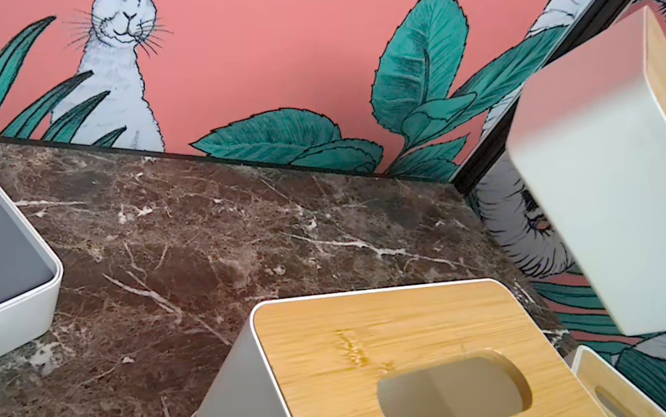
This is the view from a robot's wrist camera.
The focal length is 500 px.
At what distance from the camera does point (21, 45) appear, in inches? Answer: 18.6 inches.
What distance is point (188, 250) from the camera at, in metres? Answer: 0.499 metres.
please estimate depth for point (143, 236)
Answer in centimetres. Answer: 48.3 centimetres.
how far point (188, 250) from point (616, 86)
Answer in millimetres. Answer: 374 millimetres.
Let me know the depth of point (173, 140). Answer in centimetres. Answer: 63.0 centimetres.
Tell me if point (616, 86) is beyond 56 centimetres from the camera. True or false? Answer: False.
